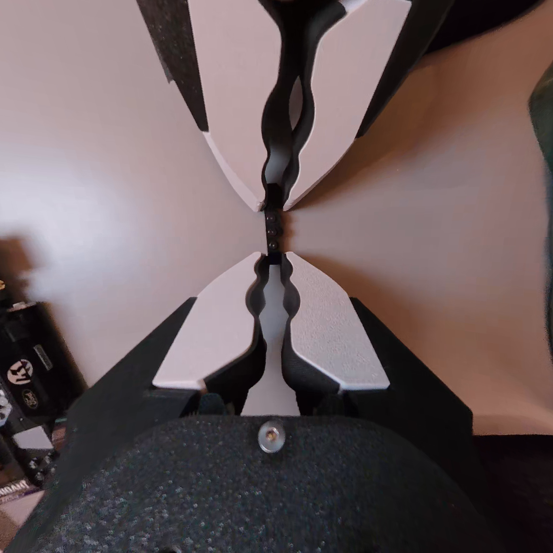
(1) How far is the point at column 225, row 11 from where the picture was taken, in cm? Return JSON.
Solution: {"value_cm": 6.5}
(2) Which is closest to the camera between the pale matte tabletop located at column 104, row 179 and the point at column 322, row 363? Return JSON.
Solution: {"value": "point at column 322, row 363"}
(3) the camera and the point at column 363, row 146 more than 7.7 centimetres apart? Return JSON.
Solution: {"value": true}
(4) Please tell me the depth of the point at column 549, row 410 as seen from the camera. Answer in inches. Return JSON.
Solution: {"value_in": 7.9}
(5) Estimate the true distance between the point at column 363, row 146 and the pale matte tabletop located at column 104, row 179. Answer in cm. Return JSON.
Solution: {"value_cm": 15.9}
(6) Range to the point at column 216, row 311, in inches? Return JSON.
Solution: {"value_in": 3.4}
